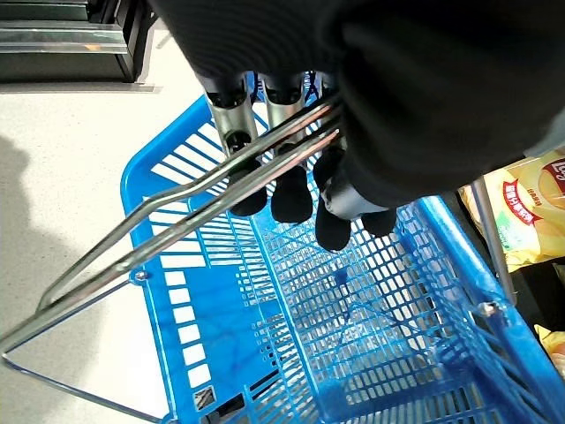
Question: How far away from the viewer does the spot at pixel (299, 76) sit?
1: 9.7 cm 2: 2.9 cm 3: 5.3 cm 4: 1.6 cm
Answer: 1: 9.7 cm

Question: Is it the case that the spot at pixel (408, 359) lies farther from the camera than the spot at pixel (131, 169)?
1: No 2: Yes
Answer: 2: Yes

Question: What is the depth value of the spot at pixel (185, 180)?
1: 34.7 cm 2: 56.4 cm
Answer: 1: 34.7 cm

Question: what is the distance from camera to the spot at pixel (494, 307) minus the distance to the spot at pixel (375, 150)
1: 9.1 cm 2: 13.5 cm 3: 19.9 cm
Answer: 1: 9.1 cm

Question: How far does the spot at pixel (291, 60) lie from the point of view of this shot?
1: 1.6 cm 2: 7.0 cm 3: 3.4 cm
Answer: 2: 7.0 cm

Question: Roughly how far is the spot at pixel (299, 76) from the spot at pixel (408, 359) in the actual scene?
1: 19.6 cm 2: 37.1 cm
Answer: 2: 37.1 cm

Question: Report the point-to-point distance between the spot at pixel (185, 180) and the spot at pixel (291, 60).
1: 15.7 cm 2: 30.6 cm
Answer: 2: 30.6 cm

